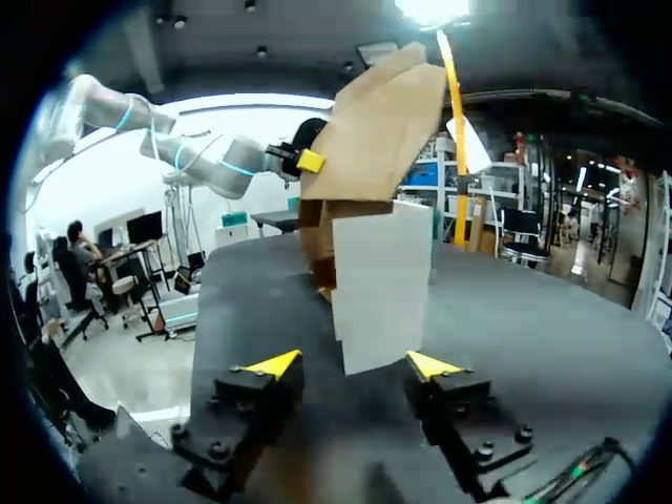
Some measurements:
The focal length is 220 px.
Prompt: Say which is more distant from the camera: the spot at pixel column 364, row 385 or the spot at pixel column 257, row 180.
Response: Out of the spot at pixel column 364, row 385 and the spot at pixel column 257, row 180, the one further from the camera is the spot at pixel column 257, row 180.

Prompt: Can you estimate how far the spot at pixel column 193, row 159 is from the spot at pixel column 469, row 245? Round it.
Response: The distance of the spot at pixel column 469, row 245 from the spot at pixel column 193, row 159 is about 263 centimeters.

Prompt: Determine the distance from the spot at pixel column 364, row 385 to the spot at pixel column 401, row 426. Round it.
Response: The spot at pixel column 364, row 385 and the spot at pixel column 401, row 426 sit about 5 centimeters from each other.

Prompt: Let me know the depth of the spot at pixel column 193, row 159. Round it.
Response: The estimated depth of the spot at pixel column 193, row 159 from the camera is 40 centimeters.

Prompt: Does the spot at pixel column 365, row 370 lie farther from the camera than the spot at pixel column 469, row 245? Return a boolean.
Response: False

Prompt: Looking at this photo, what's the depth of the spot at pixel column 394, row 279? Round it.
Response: The range from the camera to the spot at pixel column 394, row 279 is 16 centimeters.

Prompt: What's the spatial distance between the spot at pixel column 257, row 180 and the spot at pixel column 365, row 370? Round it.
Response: As the crow flies, the spot at pixel column 257, row 180 to the spot at pixel column 365, row 370 is 317 centimeters.

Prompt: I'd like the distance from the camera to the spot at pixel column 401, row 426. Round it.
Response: The spot at pixel column 401, row 426 is at a depth of 13 centimeters.

